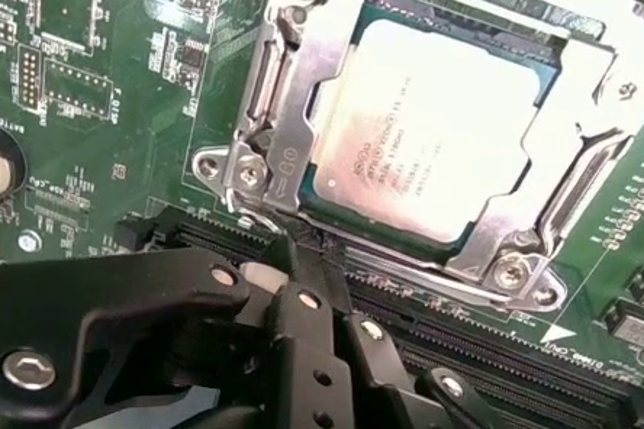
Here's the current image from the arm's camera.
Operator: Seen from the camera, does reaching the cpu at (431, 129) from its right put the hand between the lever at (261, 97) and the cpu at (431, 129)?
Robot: no
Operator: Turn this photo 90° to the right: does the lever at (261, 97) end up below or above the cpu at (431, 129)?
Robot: above
